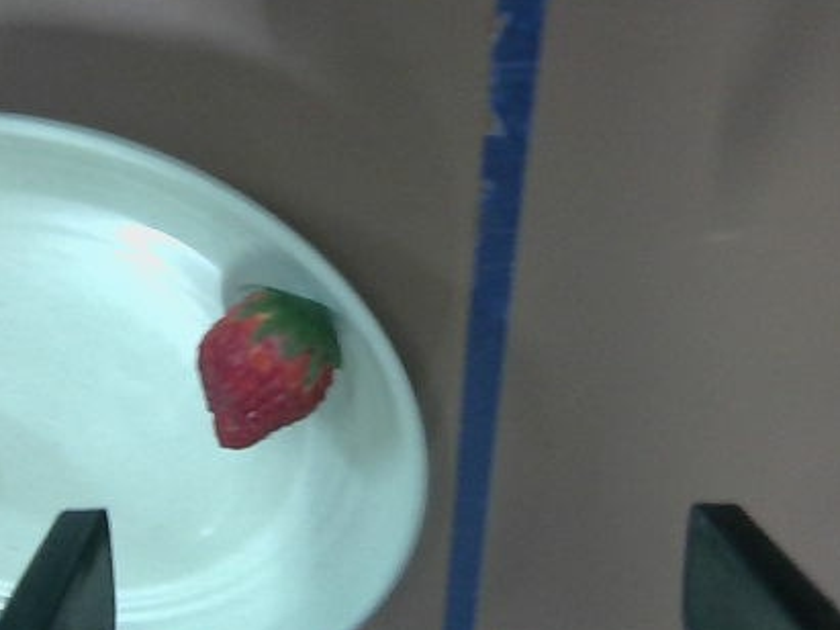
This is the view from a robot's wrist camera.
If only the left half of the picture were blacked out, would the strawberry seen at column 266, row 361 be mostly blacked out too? yes
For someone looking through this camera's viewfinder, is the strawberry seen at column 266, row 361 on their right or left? left
